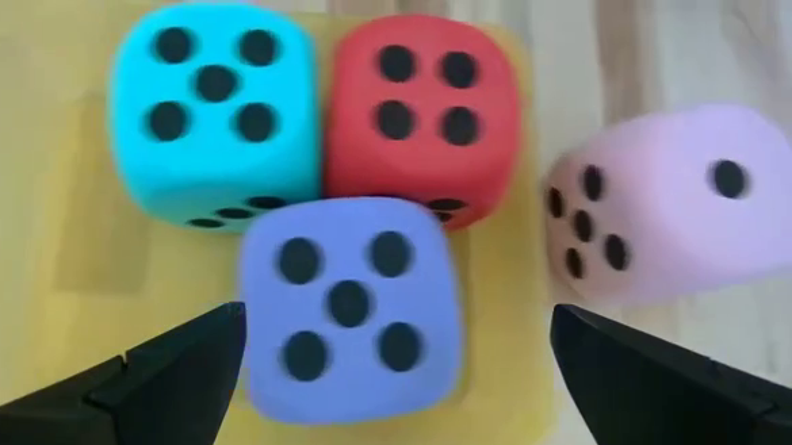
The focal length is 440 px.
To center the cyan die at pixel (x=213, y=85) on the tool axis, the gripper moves 6.7 cm left and 5.3 cm up.
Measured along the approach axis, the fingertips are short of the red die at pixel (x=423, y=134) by 7.8 cm.
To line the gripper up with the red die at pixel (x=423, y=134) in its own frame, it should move 1.3 cm right and 3.6 cm up.
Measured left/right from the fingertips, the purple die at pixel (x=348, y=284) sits 1.5 cm left.
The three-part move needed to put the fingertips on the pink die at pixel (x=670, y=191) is 11.3 cm right, 1.4 cm up and 7.6 cm forward.
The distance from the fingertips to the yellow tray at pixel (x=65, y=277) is 20.1 cm.
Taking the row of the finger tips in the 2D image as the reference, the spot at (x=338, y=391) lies below it.
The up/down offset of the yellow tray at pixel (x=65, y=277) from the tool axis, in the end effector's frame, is 4.0 cm down.
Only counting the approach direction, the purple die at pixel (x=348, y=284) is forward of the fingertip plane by 4.5 cm.
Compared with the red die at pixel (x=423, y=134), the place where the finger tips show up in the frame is lower.
